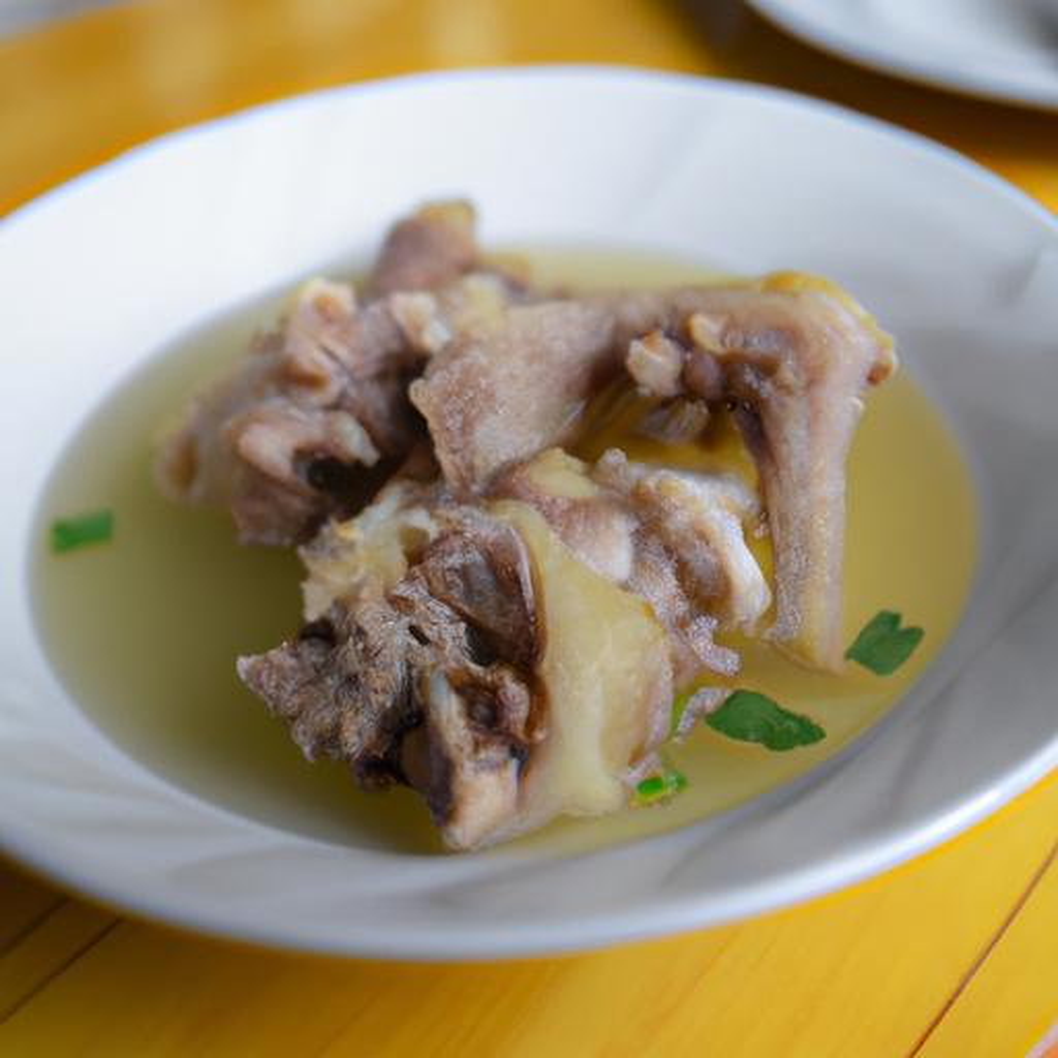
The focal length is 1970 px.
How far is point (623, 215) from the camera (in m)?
0.433
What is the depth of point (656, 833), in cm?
28.8
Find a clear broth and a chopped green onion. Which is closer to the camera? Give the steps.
Clear broth: pixel (249, 600), depth ≈ 35.2 cm
Chopped green onion: pixel (763, 722), depth ≈ 30.9 cm
Depths: 30.9 < 35.2
Closer: chopped green onion
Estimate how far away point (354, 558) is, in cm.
30.8
